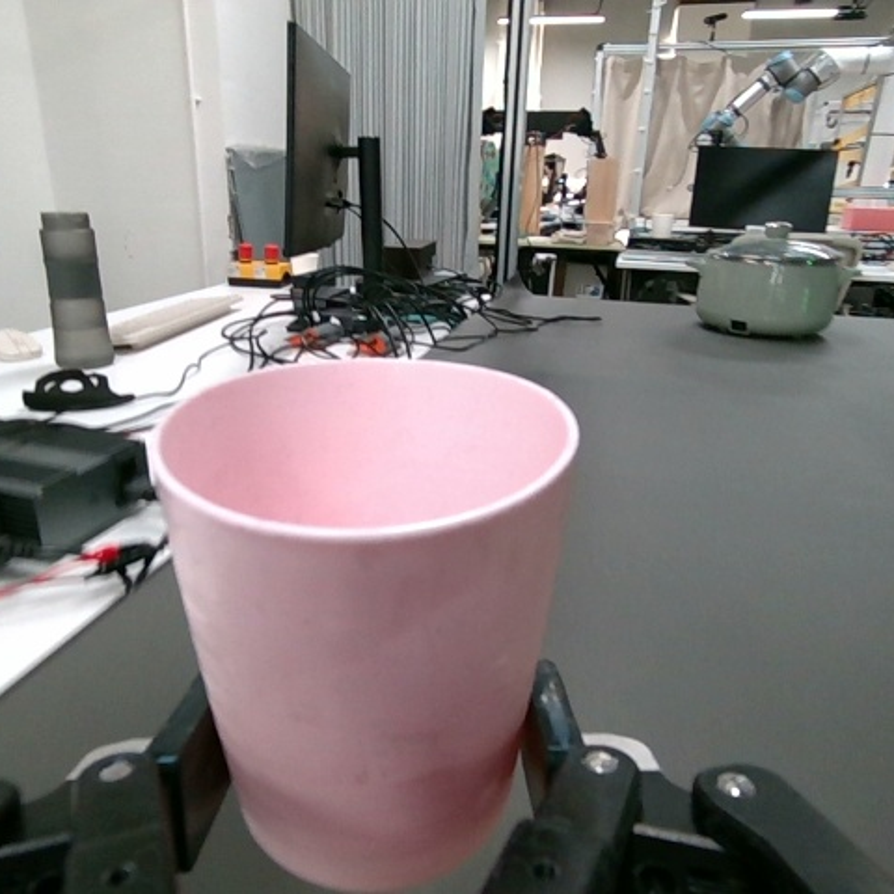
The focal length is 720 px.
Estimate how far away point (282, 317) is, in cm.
136.8
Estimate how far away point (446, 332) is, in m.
1.273
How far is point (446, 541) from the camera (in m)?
0.086
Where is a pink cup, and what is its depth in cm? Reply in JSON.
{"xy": [365, 511], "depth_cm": 14.9}
